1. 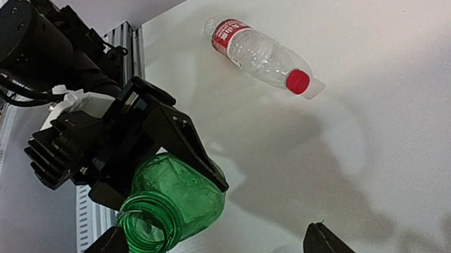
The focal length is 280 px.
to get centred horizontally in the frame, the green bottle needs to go right.
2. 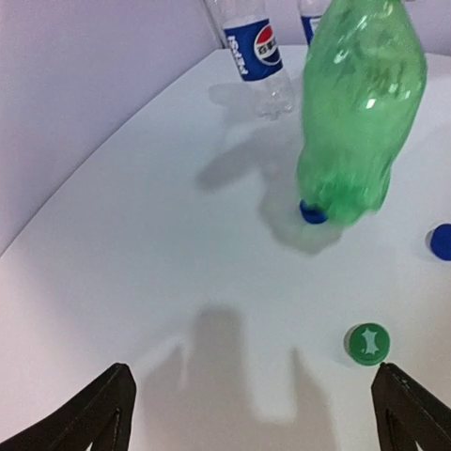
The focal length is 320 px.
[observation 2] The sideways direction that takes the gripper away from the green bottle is left.
